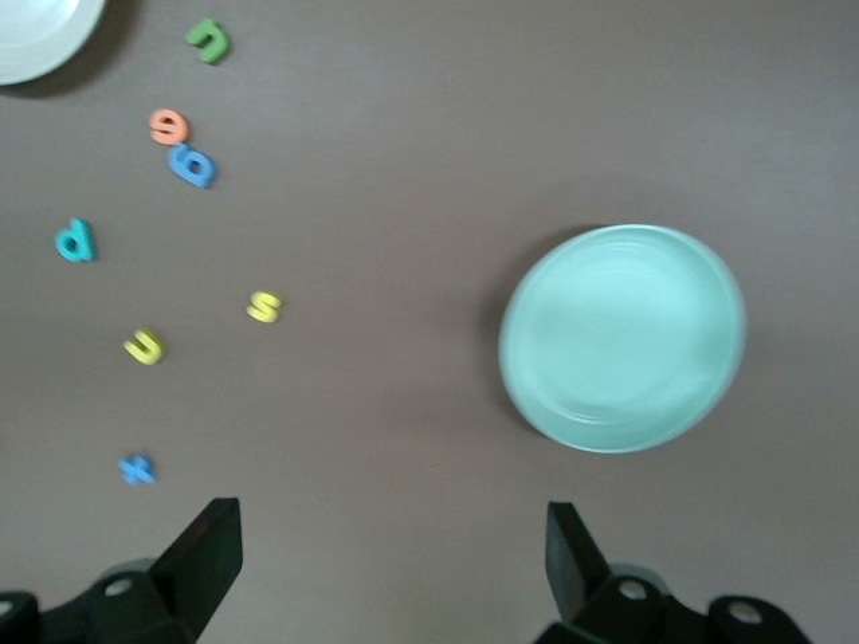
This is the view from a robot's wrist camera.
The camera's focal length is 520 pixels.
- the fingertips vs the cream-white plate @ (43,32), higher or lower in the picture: lower
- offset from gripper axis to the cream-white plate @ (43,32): left by 27.0 cm and up by 24.6 cm
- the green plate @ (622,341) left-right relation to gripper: right
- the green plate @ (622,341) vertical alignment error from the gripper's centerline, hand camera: up by 1.2 cm
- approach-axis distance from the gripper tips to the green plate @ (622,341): 28.5 cm
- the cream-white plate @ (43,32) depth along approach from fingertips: 24.5 cm
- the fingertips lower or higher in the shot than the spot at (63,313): lower
